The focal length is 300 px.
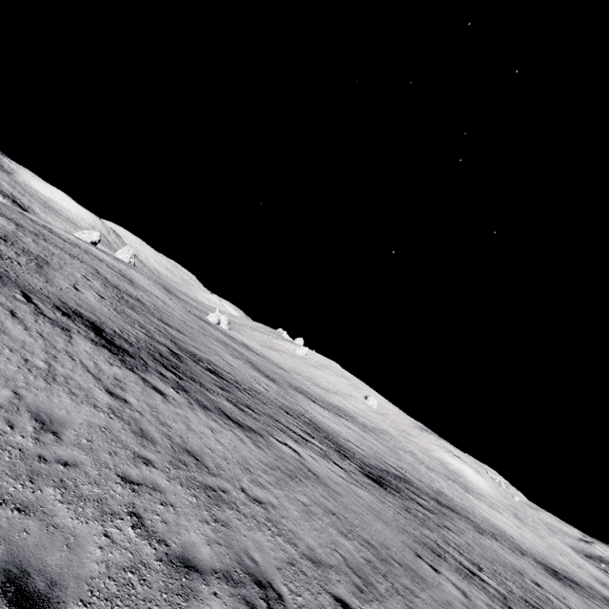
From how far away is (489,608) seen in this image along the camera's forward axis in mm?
12406

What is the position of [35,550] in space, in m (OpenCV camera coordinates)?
(-3.75, 3.43, 4.24)

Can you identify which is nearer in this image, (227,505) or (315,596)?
(315,596)

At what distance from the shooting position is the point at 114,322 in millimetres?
19375

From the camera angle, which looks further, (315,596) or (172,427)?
(172,427)

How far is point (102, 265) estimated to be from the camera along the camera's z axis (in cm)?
4466

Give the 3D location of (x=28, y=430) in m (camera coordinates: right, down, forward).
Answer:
(-5.67, 2.59, 6.25)

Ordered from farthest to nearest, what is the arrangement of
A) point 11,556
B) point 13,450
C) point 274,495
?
point 274,495
point 13,450
point 11,556

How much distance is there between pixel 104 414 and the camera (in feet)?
28.1

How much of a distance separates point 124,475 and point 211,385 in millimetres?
12605

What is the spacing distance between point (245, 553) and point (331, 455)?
15717 mm

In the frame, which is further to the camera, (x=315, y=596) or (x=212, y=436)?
(x=212, y=436)

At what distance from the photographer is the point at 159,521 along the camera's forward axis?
20.0ft

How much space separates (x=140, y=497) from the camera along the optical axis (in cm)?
641

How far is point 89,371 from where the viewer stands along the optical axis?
10.6m

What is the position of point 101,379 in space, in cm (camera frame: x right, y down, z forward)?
(-704, 259, 1055)

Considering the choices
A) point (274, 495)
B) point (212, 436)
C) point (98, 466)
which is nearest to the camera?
point (98, 466)

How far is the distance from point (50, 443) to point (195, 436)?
5072mm

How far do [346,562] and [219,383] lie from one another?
14350 mm

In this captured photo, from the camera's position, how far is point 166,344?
22.3 metres

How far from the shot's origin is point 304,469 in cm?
1469

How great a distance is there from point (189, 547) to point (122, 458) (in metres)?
2.70

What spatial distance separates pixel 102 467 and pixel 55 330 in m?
8.25
